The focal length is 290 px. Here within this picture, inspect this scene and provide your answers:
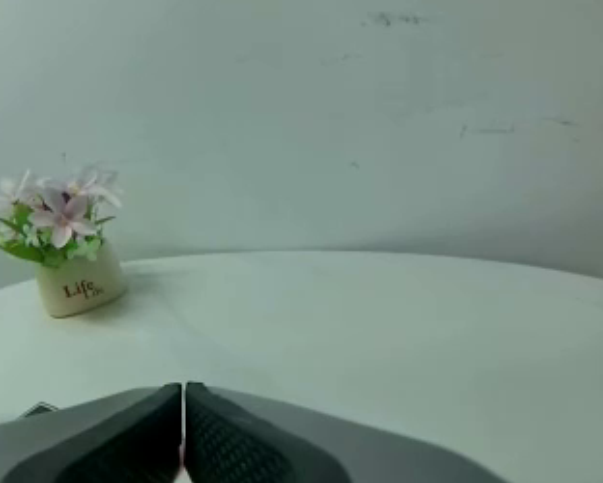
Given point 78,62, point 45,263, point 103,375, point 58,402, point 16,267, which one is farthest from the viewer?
point 16,267

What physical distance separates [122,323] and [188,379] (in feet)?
0.43

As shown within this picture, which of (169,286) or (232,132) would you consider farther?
(232,132)

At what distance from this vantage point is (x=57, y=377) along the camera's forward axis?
0.20 meters

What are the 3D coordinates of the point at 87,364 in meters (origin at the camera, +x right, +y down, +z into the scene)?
(-0.199, 0.126, 0.220)

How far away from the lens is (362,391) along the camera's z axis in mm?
222

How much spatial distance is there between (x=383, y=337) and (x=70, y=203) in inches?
13.65

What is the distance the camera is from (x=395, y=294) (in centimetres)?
34.7

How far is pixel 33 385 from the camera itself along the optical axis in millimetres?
179

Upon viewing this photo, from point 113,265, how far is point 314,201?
0.992ft

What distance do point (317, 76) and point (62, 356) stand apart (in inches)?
18.33

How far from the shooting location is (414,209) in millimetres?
444

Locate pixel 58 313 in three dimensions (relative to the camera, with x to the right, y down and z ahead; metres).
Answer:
(-0.302, 0.098, 0.280)

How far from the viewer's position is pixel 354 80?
38.0cm

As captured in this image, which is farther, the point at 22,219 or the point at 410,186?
the point at 410,186

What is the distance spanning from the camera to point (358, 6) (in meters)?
0.34

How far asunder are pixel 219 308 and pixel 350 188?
24.9cm

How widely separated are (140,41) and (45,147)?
289 millimetres

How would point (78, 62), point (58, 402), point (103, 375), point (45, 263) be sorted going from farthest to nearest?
point (78, 62) > point (45, 263) > point (103, 375) > point (58, 402)

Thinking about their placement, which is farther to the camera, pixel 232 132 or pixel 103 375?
pixel 232 132

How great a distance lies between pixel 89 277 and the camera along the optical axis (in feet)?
0.98

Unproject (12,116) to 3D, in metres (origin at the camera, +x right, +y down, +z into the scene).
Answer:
(-0.562, -0.272, 0.372)

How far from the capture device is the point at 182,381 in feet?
0.72
